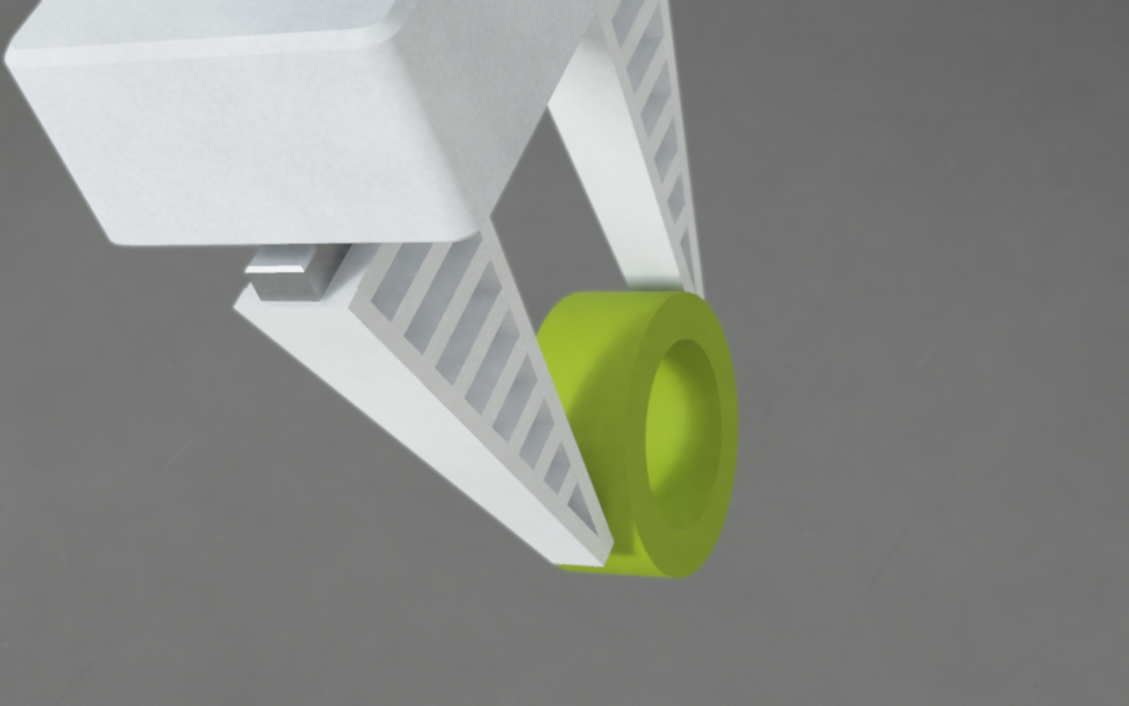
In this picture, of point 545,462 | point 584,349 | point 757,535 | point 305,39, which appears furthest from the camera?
point 757,535

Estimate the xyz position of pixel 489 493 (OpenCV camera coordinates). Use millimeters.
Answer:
(-11, 21, 321)

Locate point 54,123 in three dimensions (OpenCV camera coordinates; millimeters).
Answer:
(-63, -28, 265)

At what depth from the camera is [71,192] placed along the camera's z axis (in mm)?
667

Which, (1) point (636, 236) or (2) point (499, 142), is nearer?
(2) point (499, 142)

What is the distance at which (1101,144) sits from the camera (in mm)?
687

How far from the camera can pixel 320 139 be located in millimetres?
251

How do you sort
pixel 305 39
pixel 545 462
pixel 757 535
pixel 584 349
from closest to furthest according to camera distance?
pixel 305 39, pixel 545 462, pixel 584 349, pixel 757 535

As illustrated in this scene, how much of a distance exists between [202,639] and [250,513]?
41 millimetres

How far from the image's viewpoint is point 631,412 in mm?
339

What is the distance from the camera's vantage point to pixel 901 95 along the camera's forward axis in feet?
2.290

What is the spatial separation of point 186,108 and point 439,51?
0.105ft

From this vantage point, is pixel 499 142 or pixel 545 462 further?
pixel 545 462

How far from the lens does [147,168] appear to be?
0.265m

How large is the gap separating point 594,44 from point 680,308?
0.157 ft

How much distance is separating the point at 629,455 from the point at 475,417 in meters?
0.046

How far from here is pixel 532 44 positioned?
26.7cm

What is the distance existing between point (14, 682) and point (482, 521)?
13.2 cm

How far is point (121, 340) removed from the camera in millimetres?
634

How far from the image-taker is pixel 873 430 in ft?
2.031

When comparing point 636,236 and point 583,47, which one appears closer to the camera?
point 583,47

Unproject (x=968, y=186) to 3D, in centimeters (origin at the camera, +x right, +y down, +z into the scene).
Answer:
(12.6, -5.2, 67.5)

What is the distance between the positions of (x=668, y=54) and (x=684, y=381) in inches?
2.23
